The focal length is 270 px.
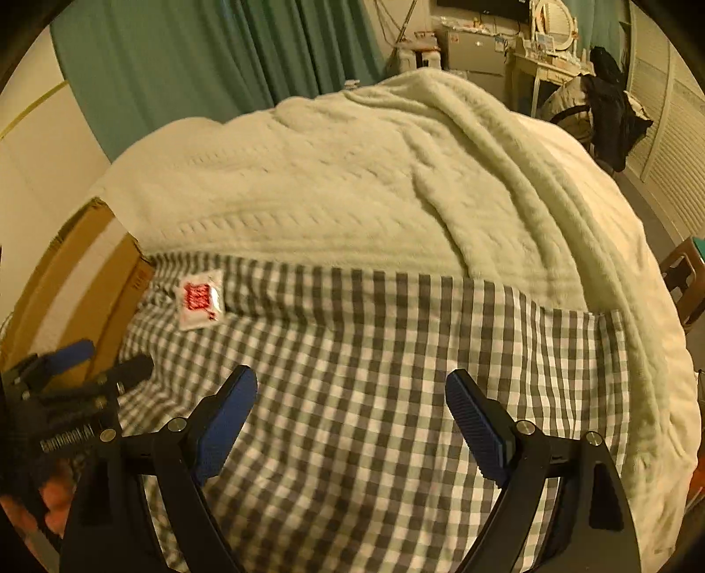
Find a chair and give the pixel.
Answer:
[612,118]

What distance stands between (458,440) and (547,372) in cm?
10.4

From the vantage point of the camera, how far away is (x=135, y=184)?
1.269 feet

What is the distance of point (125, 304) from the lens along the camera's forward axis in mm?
248

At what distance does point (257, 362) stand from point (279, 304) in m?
0.06

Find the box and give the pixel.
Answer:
[79, 282]

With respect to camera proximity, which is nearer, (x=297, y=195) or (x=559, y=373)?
(x=559, y=373)

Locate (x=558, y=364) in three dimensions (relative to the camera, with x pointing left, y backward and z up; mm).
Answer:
(-194, -194, -60)

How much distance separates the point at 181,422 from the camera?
0.229ft

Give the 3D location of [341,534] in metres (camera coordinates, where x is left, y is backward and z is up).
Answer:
(0.006, -0.138, -0.164)

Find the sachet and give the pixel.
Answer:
(199, 303)

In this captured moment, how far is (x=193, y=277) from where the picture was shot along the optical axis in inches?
10.39

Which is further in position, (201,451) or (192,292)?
(192,292)

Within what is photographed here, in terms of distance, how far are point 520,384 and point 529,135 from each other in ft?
1.16

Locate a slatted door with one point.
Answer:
[674, 128]

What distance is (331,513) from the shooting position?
14.9 cm

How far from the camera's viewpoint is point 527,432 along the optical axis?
2.59 inches

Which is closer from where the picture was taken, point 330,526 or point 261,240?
point 330,526

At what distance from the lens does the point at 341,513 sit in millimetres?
148

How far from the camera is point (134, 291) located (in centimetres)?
26.0

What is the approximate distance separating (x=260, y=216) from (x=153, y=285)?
0.16 m
